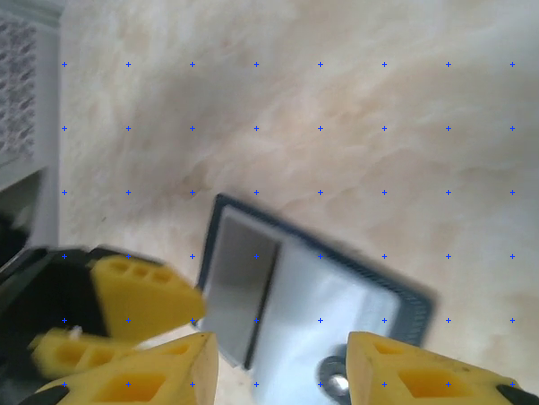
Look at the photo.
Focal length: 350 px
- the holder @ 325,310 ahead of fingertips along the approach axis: 7 cm
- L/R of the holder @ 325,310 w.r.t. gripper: right
